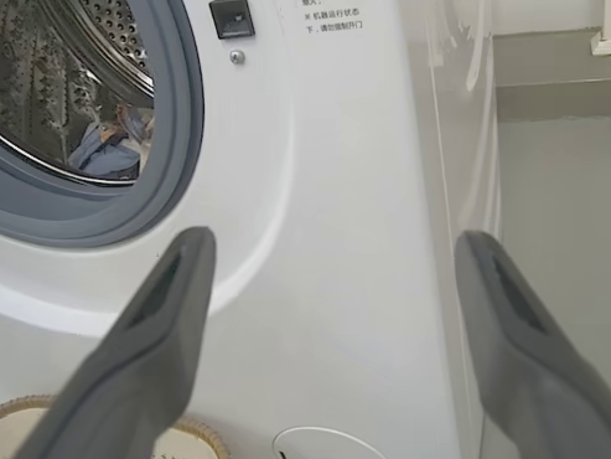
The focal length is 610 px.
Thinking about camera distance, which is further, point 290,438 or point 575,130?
point 575,130

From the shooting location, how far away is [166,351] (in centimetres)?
8.2

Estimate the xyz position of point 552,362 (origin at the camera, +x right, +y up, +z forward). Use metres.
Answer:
(0.031, -0.016, 0.076)

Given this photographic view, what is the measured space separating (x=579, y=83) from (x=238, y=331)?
75.3 centimetres

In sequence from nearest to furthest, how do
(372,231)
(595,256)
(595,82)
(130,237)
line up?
(372,231)
(130,237)
(595,256)
(595,82)

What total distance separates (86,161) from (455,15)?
0.413 meters

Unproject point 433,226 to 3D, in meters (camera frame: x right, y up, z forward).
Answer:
(0.073, 0.002, 0.339)

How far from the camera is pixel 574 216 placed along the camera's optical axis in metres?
0.796

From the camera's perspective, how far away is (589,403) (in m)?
0.070

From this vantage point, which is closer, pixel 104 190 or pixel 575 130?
pixel 104 190

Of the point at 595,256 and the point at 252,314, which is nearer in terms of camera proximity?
the point at 252,314

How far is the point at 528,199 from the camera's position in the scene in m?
0.844

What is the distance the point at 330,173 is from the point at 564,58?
2.737ft

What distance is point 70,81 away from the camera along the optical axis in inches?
26.71

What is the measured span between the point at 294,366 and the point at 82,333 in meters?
0.186

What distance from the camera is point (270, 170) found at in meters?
0.361

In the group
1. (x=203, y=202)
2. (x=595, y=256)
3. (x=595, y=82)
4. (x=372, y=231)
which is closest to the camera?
(x=372, y=231)

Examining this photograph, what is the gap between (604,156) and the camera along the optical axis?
2.886 feet

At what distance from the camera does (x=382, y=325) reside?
1.293 ft

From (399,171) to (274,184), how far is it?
0.082 metres

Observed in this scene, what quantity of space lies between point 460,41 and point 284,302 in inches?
8.70

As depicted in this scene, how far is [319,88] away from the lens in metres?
0.302

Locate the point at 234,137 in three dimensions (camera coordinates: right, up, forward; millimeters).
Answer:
(-41, 55, 362)
